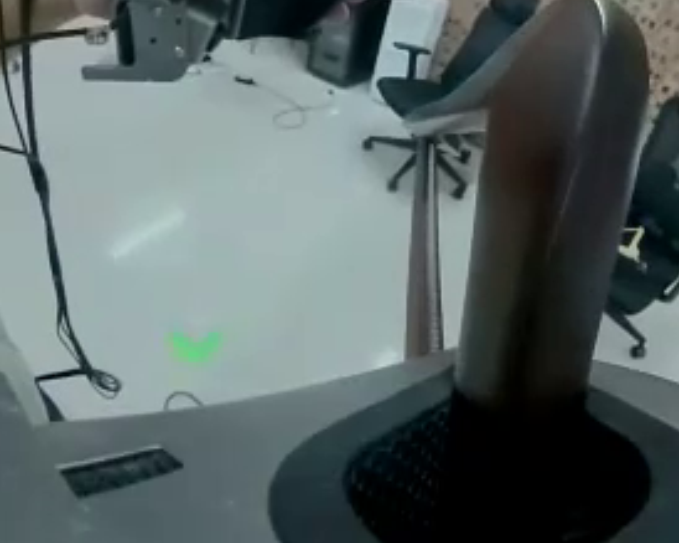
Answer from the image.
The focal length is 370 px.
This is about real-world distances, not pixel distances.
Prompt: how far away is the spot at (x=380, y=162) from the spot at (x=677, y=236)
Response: 221.2 centimetres

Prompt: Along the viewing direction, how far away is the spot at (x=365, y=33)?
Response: 342.9 centimetres

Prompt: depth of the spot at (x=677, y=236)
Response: 156.5 centimetres

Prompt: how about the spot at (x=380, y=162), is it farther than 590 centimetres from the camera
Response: nope

